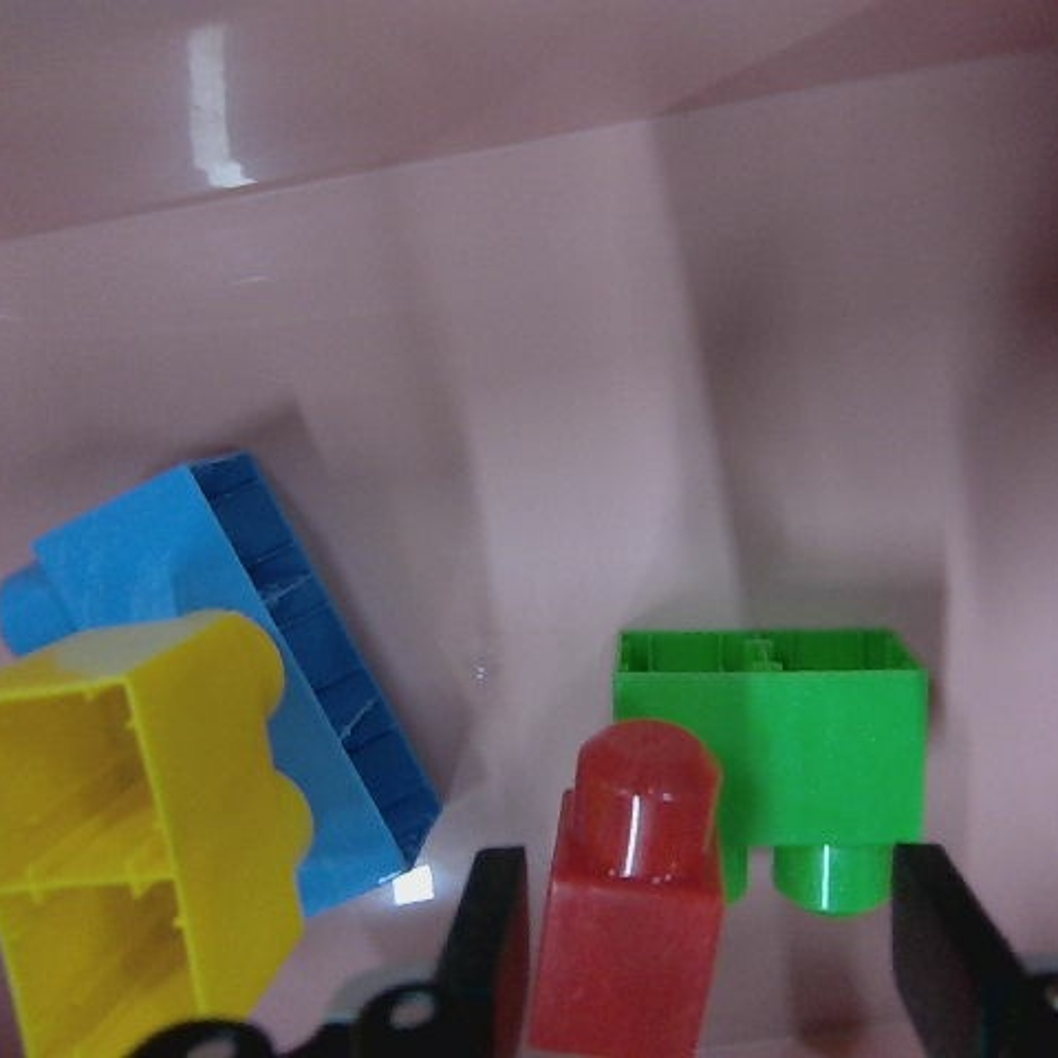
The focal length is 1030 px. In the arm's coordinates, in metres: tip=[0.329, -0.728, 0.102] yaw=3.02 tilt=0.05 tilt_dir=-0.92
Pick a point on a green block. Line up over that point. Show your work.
Green block: at (812, 717)
Spot straight below the gripper: (703, 839)
Gap right in the image ~ 0.025 m
Gap up in the image ~ 0.012 m
Image right, in the arm's axes = (cos(yaw), sin(yaw)) = (cos(3.02), sin(3.02)) = (-0.993, 0.121)
Image up, in the arm's axes = (-sin(yaw), cos(yaw)) = (-0.121, -0.993)
Move = gap right * image right + gap up * image up = 0.025 * (-0.993, 0.121) + 0.012 * (-0.121, -0.993) = (-0.026, -0.009) m
Goal = tip + move = (0.329, -0.728) + (-0.026, -0.009) = (0.303, -0.737) m
Distance to move = sqrt((-0.026)**2 + (-0.009)**2) = 0.028 m
Lined up to begin with (within 0.02 m)? 0.028 >= 0.02, so no
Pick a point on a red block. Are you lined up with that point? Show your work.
Red block: at (631, 931)
Spot straight below the gripper: (703, 839)
Gap right in the image ~ -0.012 m
Gap up in the image ~ -0.015 m
Image right, in the arm's axes = (cos(yaw), sin(yaw)) = (cos(3.02), sin(3.02)) = (-0.993, 0.121)
Image up, in the arm's axes = (-sin(yaw), cos(yaw)) = (-0.121, -0.993)
Move = gap right * image right + gap up * image up = -0.012 * (-0.993, 0.121) + (-0.015) * (-0.121, -0.993) = (0.014, 0.013) m
Goal = tip + move = (0.329, -0.728) + (0.014, 0.013) = (0.343, -0.715) m
Distance to move = sqrt(0.014**2 + 0.013**2) = 0.019 m
Lined up (within 0.02 m)? 0.019 < 0.02, so yes
